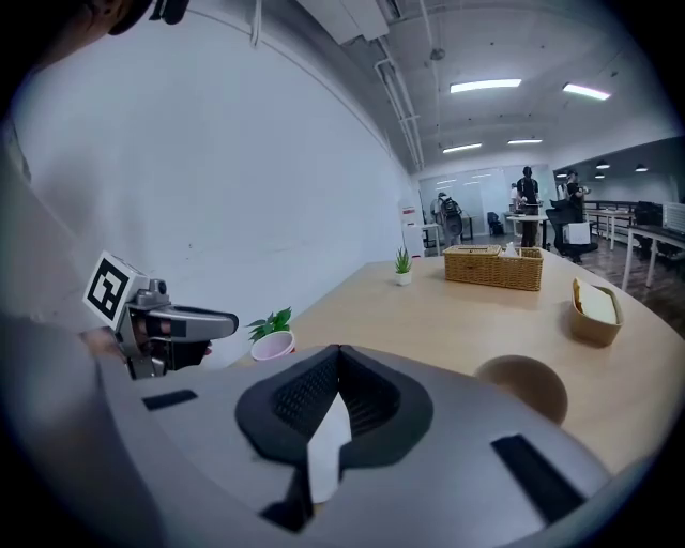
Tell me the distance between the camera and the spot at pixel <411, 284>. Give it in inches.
21.8
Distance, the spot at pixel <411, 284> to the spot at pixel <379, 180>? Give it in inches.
61.4
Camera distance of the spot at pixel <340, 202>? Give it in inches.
36.0
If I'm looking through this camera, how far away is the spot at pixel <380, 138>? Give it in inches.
82.2
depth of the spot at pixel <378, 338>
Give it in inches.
12.7
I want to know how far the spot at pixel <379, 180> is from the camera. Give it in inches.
66.5
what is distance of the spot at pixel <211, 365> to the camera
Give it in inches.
12.2
